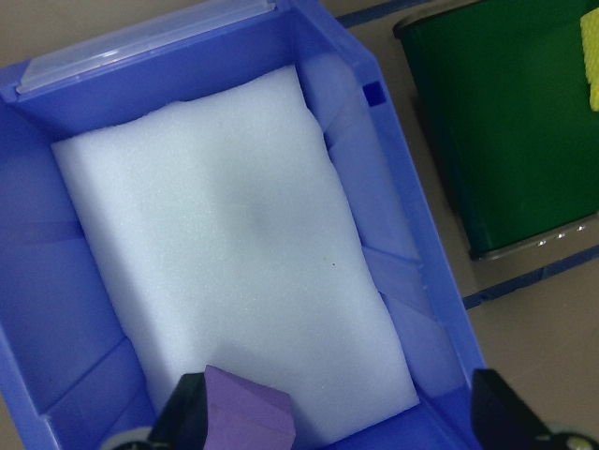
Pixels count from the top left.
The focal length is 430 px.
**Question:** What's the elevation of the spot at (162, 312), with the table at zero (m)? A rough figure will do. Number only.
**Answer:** 0.03

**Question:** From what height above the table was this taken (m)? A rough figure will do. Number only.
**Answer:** 0.33

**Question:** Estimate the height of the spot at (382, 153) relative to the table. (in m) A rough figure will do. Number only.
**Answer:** 0.13

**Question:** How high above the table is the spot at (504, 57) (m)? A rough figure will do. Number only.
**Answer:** 0.07

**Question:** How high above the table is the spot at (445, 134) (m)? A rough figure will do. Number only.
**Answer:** 0.06

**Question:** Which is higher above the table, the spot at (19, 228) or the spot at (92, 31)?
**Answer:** spot at (19, 228)

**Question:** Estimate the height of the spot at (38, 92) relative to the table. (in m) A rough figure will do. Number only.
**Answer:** 0.06

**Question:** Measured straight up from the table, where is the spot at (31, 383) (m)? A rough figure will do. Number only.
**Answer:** 0.13

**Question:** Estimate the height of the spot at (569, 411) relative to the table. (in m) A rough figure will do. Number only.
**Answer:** 0.00

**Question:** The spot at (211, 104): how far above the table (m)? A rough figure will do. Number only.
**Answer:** 0.03

